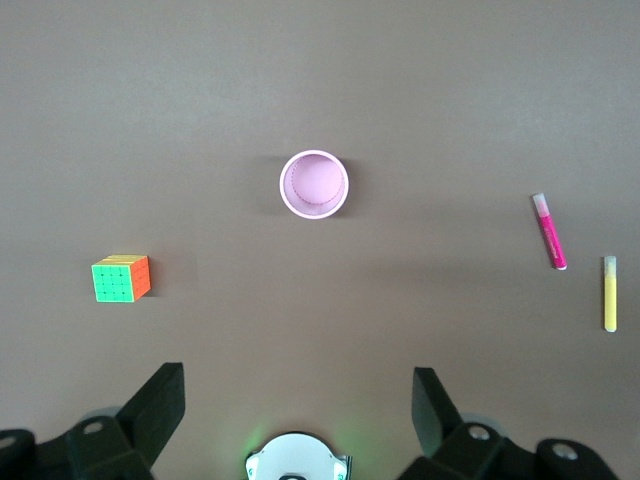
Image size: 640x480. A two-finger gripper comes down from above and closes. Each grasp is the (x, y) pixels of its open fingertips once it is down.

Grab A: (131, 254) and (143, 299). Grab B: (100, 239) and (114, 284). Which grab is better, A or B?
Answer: A

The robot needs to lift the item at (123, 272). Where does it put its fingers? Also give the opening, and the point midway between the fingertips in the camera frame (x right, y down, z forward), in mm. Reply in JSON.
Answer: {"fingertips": [[126, 251], [138, 302]], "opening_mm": 87, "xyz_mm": [-302, 53, 613]}

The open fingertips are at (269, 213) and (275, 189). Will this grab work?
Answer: No

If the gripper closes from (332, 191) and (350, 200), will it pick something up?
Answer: Yes

